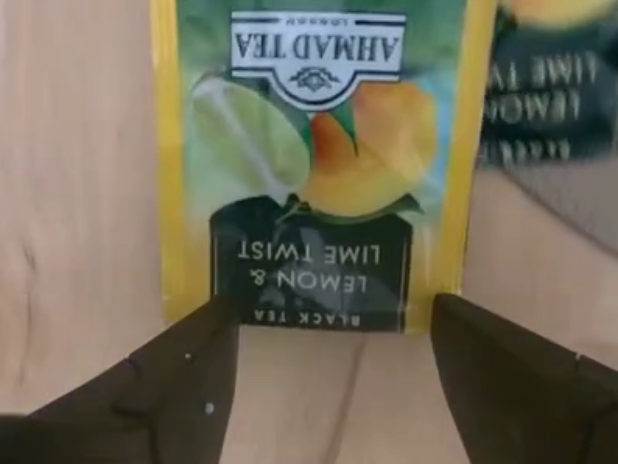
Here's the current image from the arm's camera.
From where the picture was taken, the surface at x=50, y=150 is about 4.4 in away.
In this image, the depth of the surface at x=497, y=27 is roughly 3.8 in.
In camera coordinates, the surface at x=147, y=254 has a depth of 4.5 in.
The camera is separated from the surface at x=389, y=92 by 3.7 in.
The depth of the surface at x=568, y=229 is 4.3 in.
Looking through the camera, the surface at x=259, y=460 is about 4.7 in away.
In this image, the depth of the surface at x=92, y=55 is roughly 4.2 in.
